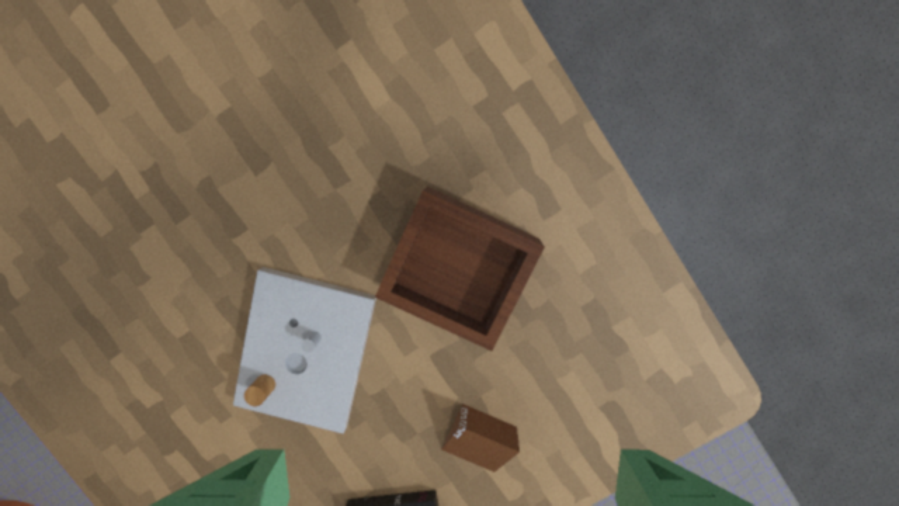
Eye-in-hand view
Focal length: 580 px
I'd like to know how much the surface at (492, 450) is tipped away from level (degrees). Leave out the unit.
41

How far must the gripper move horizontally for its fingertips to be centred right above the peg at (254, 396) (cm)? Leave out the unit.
17.5

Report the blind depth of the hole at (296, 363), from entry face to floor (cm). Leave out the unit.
0.6

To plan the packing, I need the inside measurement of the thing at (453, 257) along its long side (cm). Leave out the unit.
6.4

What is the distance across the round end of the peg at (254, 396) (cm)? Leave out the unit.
1.4

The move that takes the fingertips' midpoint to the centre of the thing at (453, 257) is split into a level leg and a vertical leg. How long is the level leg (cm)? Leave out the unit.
2.6

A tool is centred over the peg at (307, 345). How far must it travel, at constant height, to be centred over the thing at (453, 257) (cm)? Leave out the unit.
10.7

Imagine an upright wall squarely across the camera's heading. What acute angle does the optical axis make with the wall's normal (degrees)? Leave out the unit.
79

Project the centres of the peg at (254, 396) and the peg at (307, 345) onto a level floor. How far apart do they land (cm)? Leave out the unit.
4.8

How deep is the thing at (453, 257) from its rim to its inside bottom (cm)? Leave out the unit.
2.3

